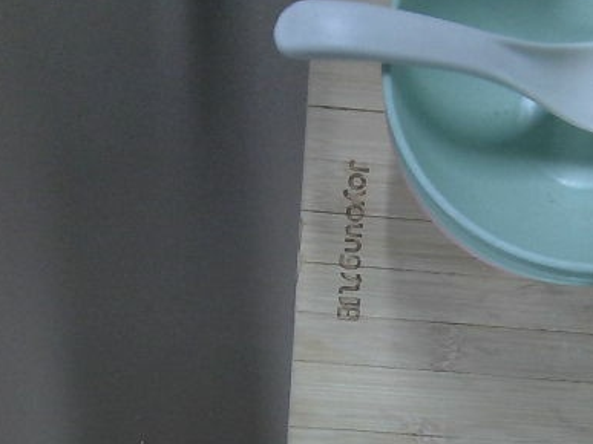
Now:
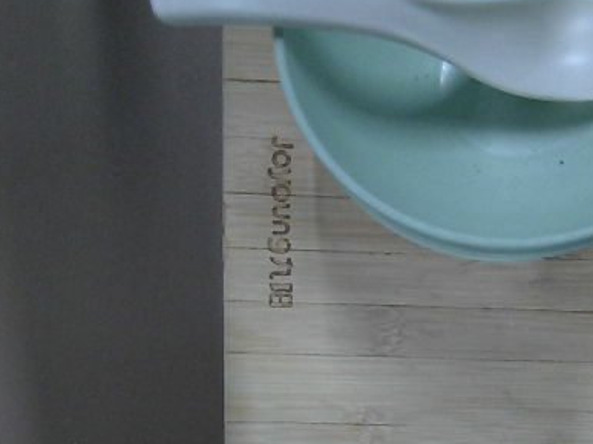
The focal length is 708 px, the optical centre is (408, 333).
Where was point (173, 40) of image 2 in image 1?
[262, 67]
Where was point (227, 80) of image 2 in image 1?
[312, 106]
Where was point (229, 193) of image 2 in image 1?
[306, 211]
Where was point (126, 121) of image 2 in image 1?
[213, 140]
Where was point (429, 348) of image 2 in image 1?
[486, 365]
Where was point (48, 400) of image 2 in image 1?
[121, 398]
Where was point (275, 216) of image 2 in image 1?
[347, 234]
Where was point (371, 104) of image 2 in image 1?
[458, 136]
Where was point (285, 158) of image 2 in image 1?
[361, 181]
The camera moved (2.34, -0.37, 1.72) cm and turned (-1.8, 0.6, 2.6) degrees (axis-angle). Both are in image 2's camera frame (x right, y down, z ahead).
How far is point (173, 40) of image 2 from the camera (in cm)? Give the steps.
Match in image 1: (262, 67)
Lens distortion: small
Without the rotation = (262, 67) rotated by (1.8, -0.6, -2.6) degrees = (240, 48)
Disparity in x = 240 - 173 = 67 px
Pixels from centre = 240 - 408 = -168 px
Depth = (focal length * move right - pixels from centre * move ahead) / disparity = (708 * 2.34 - (-168) * 1.72) / 67 = (1656.72 - (-288.96)) / 67 = 1945.68 / 67 = 29.0 cm
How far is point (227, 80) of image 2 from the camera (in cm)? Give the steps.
Match in image 1: (312, 106)
Lens distortion: small
Without the rotation = (312, 106) rotated by (1.8, -0.6, -2.6) degrees = (293, 86)
Disparity in x = 293 - 227 = 66 px
Pixels from centre = 293 - 408 = -115 px
Depth = (focal length * move right - pixels from centre * move ahead) / disparity = (708 * 2.34 - (-115) * 1.72) / 66 = (1656.72 - (-197.8)) / 66 = 1854.52 / 66 = 28.1 cm
